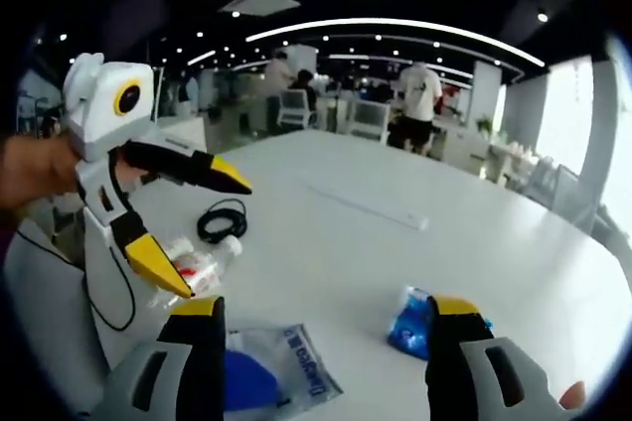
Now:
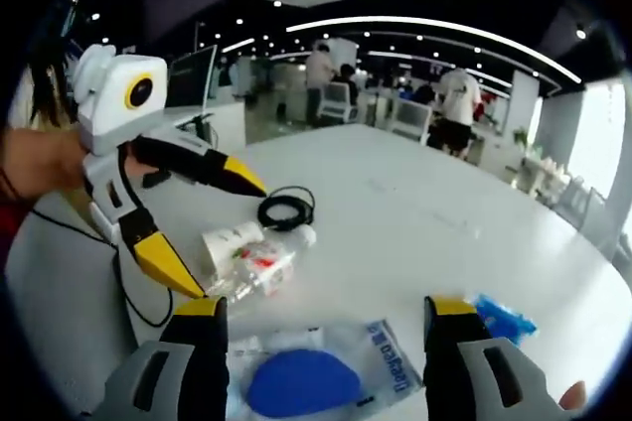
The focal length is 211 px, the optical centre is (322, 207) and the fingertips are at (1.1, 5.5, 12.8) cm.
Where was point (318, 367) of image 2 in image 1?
[239, 369]
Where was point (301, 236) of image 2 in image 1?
[227, 247]
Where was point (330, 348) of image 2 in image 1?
[249, 350]
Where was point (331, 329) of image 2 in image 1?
[250, 332]
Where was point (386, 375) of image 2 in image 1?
[301, 379]
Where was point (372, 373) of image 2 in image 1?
[288, 376]
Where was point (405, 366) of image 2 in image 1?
[320, 370]
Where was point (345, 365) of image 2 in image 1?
[263, 368]
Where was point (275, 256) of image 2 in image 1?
[199, 267]
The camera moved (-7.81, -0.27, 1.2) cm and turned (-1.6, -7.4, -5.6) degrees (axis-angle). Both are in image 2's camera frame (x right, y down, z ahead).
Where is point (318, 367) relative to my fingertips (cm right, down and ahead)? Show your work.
In image 1: (239, 369)
Lens distortion: too large to triangulate
Estimated depth ≈ 16.3 cm
Right of the camera ≈ -0.4 cm
Down from the camera ≈ 15.8 cm
From the fingertips = (right, down, depth) - fingertips = (-0.4, 15.8, 16.3) - (1.1, 5.5, 12.8) = (-1.5, 10.3, 3.5) cm
Between the fingers? no
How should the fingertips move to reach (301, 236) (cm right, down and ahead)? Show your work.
In image 1: (227, 247)
Lens distortion: too large to triangulate
Estimated depth ≈ 29.4 cm
Right of the camera ≈ -2.9 cm
Down from the camera ≈ 4.2 cm
From the fingertips = (right, down, depth) - fingertips = (-2.9, 4.2, 29.4) - (1.1, 5.5, 12.8) = (-4.0, -1.3, 16.6) cm
Between the fingers? no
